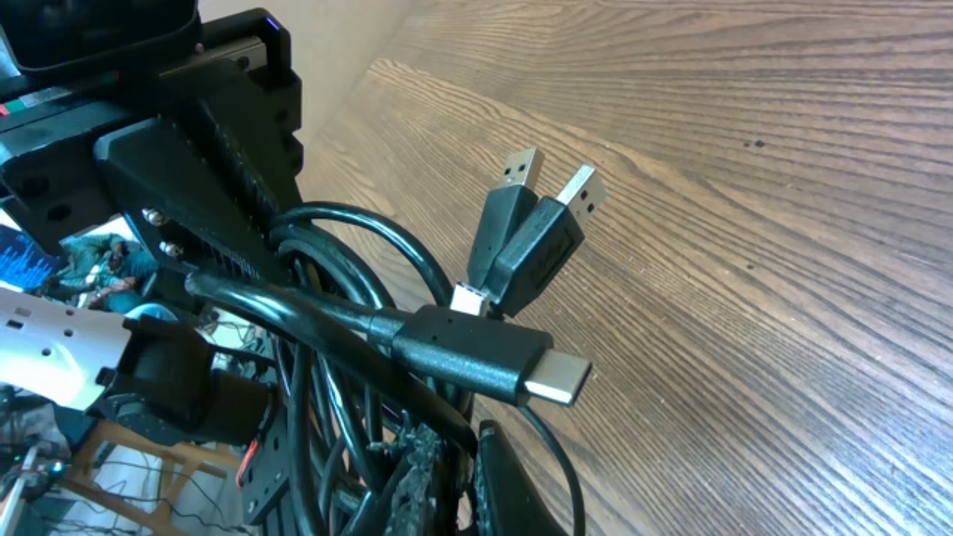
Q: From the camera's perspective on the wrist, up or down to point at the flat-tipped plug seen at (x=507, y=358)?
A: up
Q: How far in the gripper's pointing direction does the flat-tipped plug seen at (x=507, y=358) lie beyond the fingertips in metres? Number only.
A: 0.008
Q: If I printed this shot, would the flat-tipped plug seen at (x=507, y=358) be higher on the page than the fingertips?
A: yes
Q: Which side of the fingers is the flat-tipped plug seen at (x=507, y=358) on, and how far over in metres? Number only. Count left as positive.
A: -0.007
